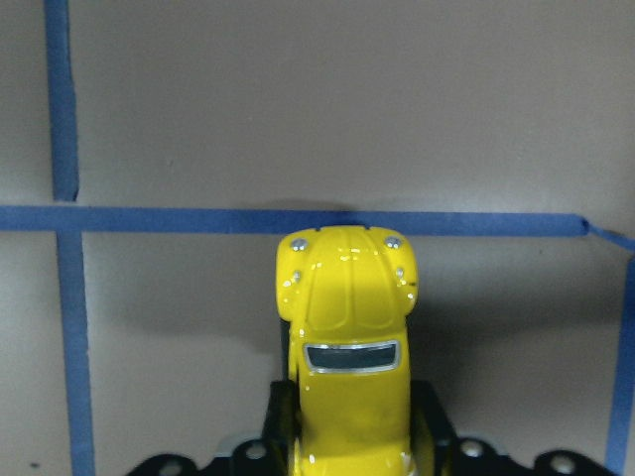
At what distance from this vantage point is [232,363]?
0.653 ft

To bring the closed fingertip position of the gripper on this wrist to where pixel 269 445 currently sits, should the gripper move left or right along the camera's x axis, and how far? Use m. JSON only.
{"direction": "left", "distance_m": 0.025}

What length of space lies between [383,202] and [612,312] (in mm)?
115

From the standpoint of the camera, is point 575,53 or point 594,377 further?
point 594,377

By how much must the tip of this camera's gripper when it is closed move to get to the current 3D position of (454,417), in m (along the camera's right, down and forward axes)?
(0.048, 0.023, 0.047)

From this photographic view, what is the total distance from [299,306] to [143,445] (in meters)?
0.115

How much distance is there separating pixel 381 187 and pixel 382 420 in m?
0.093

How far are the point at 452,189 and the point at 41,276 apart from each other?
0.175m

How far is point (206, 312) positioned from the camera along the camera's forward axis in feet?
0.640

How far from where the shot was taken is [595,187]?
196 mm

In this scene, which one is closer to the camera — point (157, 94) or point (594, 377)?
point (157, 94)

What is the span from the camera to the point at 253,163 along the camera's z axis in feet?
0.615

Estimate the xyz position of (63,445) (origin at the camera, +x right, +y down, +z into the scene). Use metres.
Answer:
(-0.113, 0.091, 0.200)

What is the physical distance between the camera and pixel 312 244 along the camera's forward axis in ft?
0.498

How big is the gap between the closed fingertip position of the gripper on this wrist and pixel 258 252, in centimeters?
7.2

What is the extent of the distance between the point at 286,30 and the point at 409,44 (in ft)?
0.162

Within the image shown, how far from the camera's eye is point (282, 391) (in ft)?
0.483

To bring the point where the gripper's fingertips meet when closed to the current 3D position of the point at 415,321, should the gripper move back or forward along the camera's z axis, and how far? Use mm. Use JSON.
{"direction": "forward", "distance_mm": 40}

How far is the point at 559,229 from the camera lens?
0.650 feet

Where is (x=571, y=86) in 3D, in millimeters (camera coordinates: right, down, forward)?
(103, -63, 190)

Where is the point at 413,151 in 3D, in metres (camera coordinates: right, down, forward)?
(0.038, -0.036, 0.190)

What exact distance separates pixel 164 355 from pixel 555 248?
175 millimetres

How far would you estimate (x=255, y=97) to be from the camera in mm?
184

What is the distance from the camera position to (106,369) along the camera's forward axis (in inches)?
7.72
